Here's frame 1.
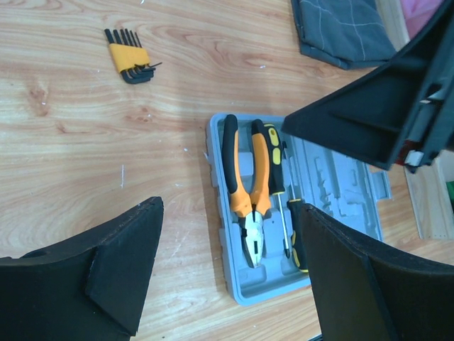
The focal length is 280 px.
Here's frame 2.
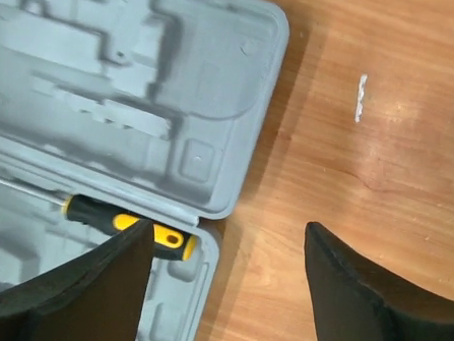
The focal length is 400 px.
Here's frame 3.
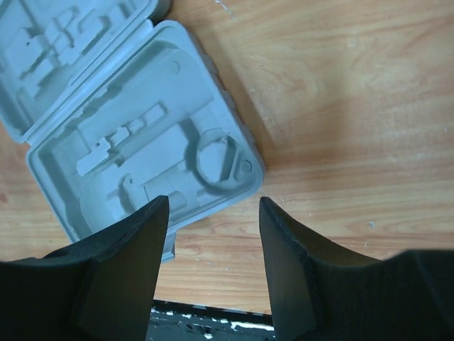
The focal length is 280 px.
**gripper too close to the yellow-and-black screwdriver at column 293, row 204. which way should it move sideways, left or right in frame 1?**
left

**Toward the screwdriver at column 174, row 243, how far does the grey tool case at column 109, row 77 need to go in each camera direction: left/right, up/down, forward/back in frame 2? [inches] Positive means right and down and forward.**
1.4, 3.8, 0.4

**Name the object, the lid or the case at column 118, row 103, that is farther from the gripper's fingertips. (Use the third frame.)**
lid

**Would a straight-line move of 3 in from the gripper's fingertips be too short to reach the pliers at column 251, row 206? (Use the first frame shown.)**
yes

